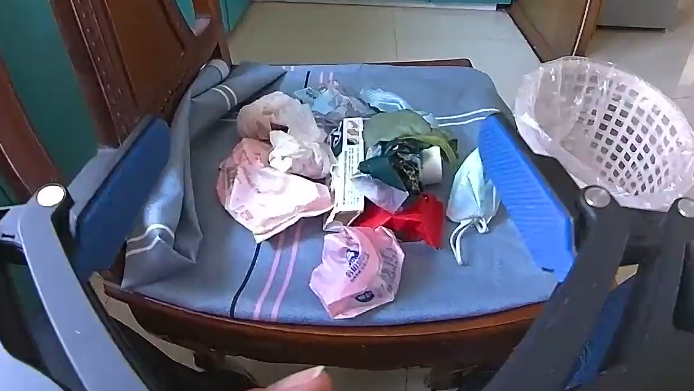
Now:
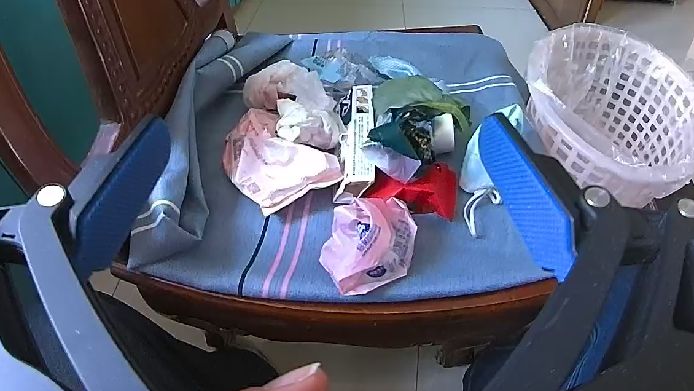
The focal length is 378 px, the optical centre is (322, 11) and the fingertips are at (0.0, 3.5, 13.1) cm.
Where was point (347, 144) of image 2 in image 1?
[337, 175]
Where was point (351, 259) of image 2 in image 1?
[340, 284]
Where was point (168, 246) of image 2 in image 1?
[162, 268]
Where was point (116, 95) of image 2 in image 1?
[115, 121]
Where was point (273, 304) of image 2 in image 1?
[264, 326]
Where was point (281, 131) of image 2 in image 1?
[274, 162]
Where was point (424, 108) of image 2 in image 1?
[413, 141]
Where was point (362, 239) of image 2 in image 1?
[351, 266]
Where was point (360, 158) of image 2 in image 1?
[350, 189]
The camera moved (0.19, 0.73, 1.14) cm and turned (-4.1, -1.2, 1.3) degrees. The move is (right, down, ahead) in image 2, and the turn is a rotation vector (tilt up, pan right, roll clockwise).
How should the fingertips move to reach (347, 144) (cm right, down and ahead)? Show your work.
Match in image 1: (337, 175)
Lens distortion: small
Corrected for the turn = (337, 175) rotated by (4.1, 1.2, -1.3) degrees = (348, 143)
Shift in x = 348 − 347 = 1 px, too small to triangulate
Depth ≈ 34.4 cm
Right of the camera ≈ 2.4 cm
Down from the camera ≈ 12.7 cm
From the fingertips = (right, down, depth) − fingertips = (2.4, 12.7, 34.4) − (0.0, 3.5, 13.1) = (2.4, 9.2, 21.3) cm
Between the fingers? no
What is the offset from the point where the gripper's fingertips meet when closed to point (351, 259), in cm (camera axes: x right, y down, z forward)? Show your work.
Match in image 1: (340, 284)
Lens distortion: too large to triangulate
Depth ≈ 22.7 cm
Right of the camera ≈ 2.1 cm
Down from the camera ≈ 17.7 cm
From the fingertips = (right, down, depth) − fingertips = (2.1, 17.7, 22.7) − (0.0, 3.5, 13.1) = (2.1, 14.2, 9.6) cm
Between the fingers? no
